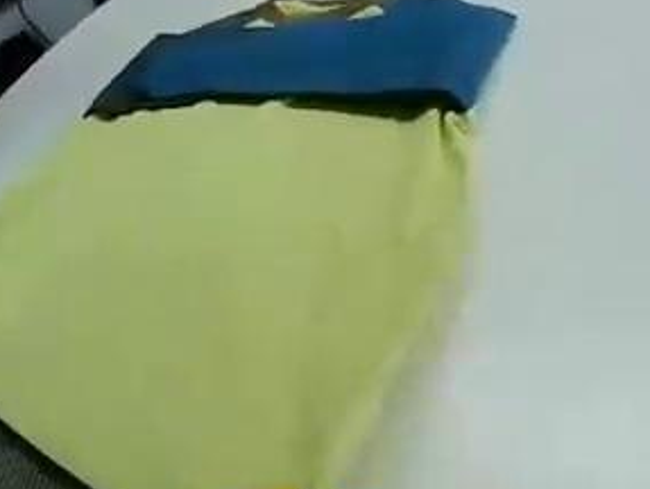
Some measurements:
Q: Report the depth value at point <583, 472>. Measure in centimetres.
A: 14.0
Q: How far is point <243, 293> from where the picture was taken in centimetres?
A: 22.1
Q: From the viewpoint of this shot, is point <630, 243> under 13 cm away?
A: Nope
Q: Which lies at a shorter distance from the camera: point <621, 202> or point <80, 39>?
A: point <621, 202>
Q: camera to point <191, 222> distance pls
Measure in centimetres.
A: 26.4
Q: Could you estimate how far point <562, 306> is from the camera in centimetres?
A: 18.3
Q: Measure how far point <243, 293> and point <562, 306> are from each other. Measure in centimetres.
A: 14.3
